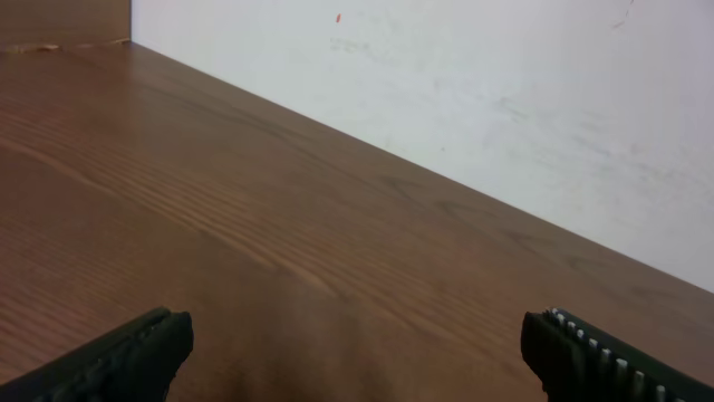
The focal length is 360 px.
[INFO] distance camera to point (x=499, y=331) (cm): 35.5
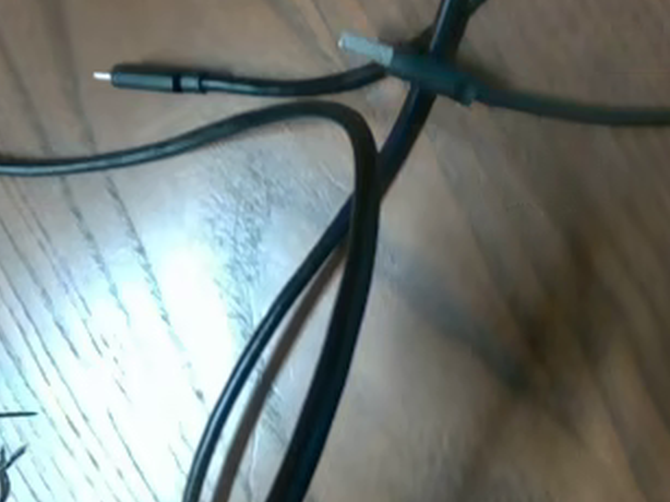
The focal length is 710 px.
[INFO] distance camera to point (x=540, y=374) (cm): 18.4
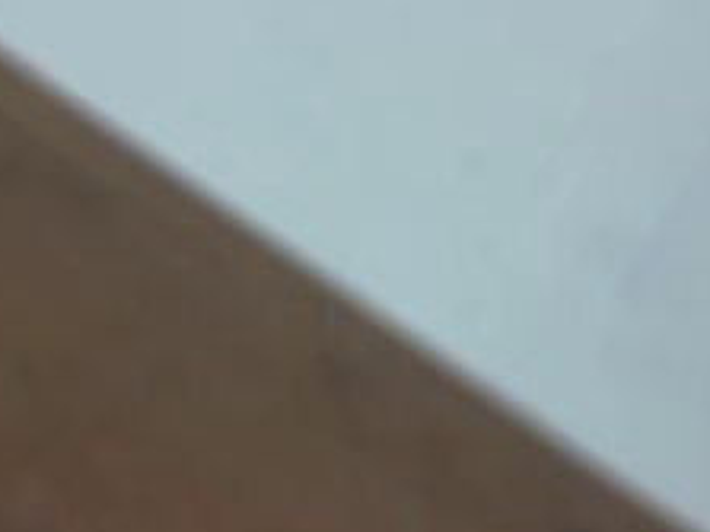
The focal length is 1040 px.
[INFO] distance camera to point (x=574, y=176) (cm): 70.1
